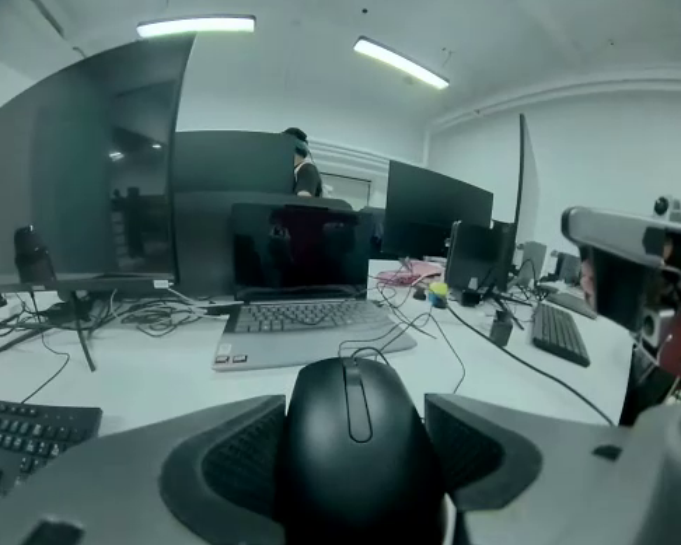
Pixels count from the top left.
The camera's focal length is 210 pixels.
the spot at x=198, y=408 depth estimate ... 18.7 centimetres
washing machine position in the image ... no washing machine in view
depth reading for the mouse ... 7.3 centimetres
